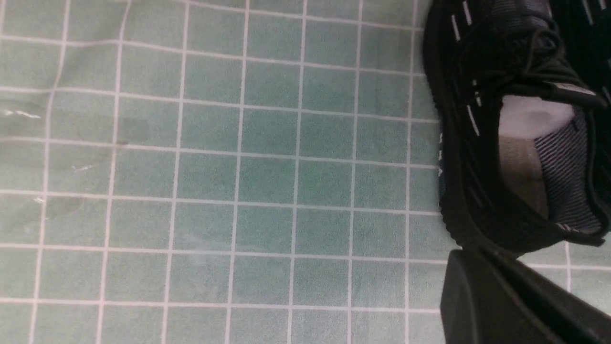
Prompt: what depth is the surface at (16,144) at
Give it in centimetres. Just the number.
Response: 34.0

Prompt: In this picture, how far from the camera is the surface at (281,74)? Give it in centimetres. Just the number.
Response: 36.2

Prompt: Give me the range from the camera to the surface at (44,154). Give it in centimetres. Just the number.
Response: 34.1

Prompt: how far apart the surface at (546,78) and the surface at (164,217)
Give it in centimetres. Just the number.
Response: 29.2

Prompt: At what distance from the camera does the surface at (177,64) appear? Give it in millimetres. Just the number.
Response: 355

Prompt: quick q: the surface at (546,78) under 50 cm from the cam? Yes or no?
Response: Yes.

